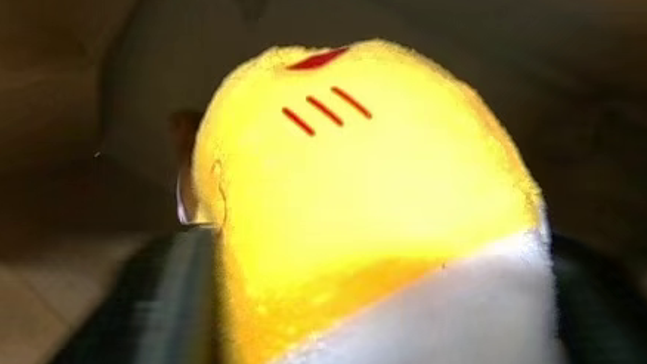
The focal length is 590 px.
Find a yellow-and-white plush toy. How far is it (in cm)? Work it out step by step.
Location: (372, 201)
Edge pixels: (225, 309), (553, 281)
Size in pixels = sqrt((553 - 225)^2 + (309 - 281)^2) = 329 px
True size ≈ 4.3 cm
Depth = focal length * true size / size in pixels = 590 * 4.3 / 329 = 7.7 cm
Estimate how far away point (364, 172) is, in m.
0.077
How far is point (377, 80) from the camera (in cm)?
8.9
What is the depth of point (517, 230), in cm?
7.4
